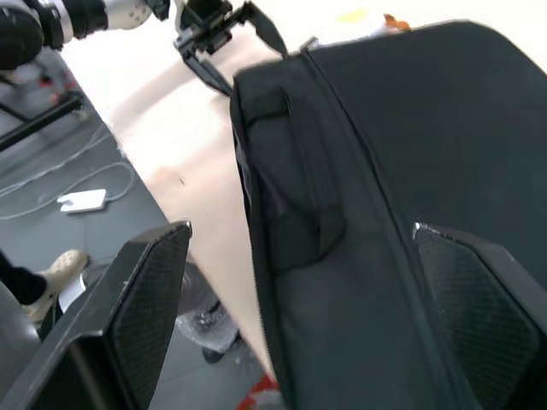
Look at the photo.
What's the z-distance of the surface at (22, 42) from the camera? [centimetres] Tell me briefly. Looks like 31.1 cm.
I'd like to know which is nearer the camera: the surface at (145, 79) or the surface at (467, 295). Answer in a sentence. The surface at (467, 295) is the nearer one.
From the camera's point of view, which is nearer: the surface at (297, 396) or the surface at (430, 228)? Answer in a sentence. The surface at (430, 228) is in front.
Camera distance of the surface at (361, 116)? [centimetres] Tell me briefly. Somewhere near 29.4 cm.
Depth to the surface at (469, 369), please. [centimetres] Tell me briefly. Depth: 7.6 cm.
If you stretched a string from the surface at (361, 116) straight to the surface at (469, 369), how long would it be? [centimetres] Tell me briefly. roughly 24.8 cm
